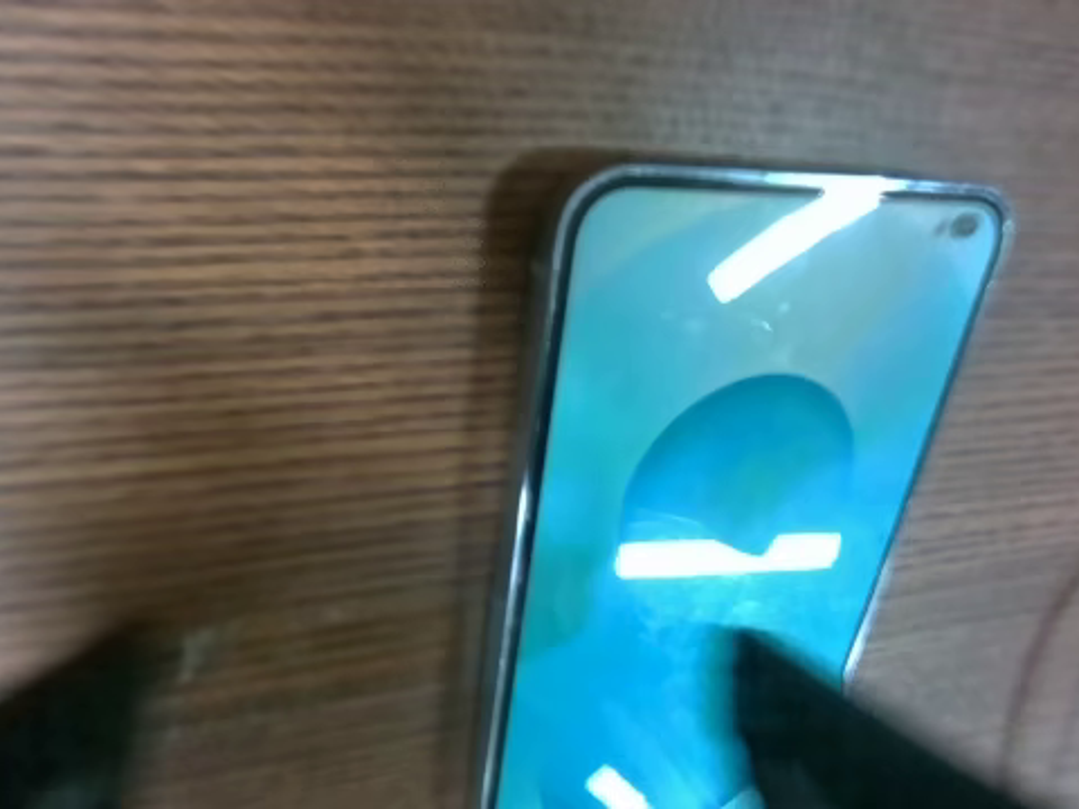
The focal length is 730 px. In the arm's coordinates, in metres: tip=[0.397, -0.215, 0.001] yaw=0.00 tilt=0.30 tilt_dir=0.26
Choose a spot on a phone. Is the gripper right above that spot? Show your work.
Phone: at (756, 295)
Going straight down, the gripper lands at: (411, 596)
Offset right in the picture: about 0.045 m
Offset up in the picture: about 0.045 m
Picture right, in the arm's axes = (cos(yaw), sin(yaw)) = (cos(0.00), sin(0.00)) = (1.000, 0.000)
Picture up, in the arm's axes = (-sin(yaw), cos(yaw)) = (0.000, 1.000)
Move = offset right * picture right + offset up * picture up = 0.045 * (1.000, 0.000) + 0.045 * (0.000, 1.000) = (0.045, 0.045) m
Goal = tip + move = (0.397, -0.215) + (0.045, 0.045) = (0.442, -0.170) m
Length of the move = sqrt(0.045^2 + 0.045^2) = 0.064 m
Lined up (within 0.02 m)? 0.064 >= 0.02, so no
